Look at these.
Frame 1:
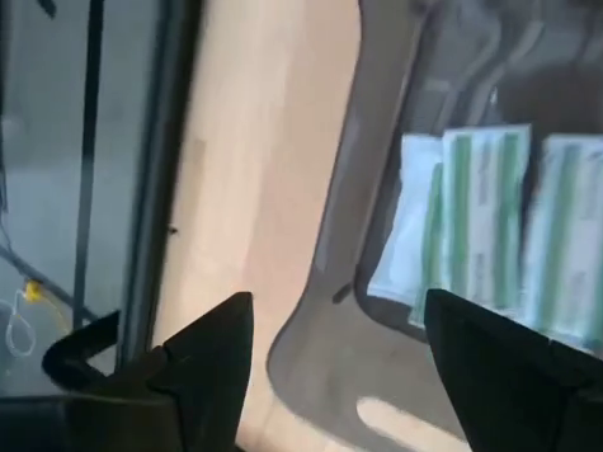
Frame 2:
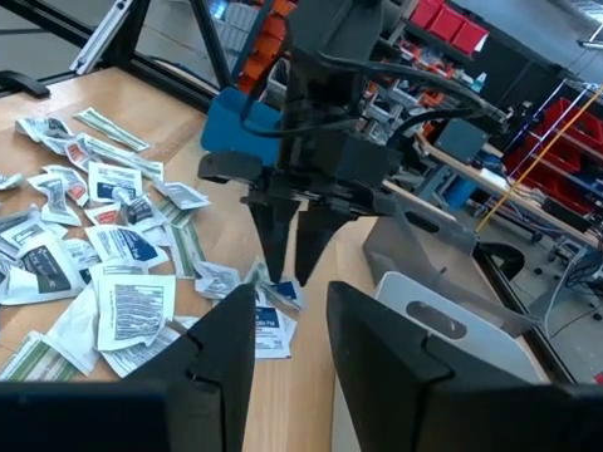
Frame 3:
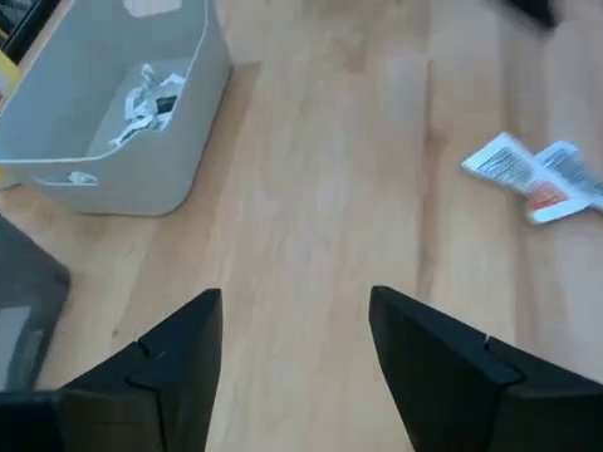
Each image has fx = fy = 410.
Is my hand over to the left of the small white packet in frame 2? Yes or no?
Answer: no
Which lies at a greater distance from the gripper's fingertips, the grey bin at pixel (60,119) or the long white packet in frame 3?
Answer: the grey bin
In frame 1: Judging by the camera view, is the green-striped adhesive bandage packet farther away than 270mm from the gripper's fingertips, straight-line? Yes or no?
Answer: no
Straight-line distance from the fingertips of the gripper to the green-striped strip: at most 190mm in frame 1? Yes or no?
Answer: yes
